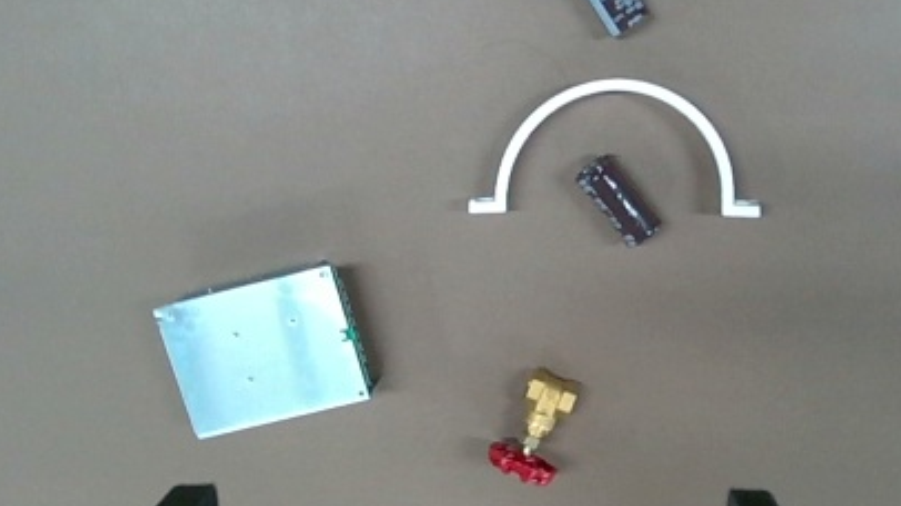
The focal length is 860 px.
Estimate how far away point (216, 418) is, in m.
0.603
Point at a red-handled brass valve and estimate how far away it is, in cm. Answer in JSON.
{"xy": [535, 427], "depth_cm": 60.8}
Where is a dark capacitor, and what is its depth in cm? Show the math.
Position in the image: (618, 198)
Opposite edges: (587, 162), (650, 237)
Span in pixels = √((650 - 587)² + (237 - 162)²) = 98 px
Real span ≈ 6.7 cm
Depth = focal length × real span / span in pixels = 860 × 6.7 / 98 = 58.8 cm
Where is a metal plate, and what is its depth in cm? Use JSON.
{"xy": [262, 345], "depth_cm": 59.3}
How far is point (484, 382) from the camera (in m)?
0.633
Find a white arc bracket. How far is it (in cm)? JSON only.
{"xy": [613, 87], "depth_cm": 57.8}
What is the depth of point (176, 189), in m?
0.616
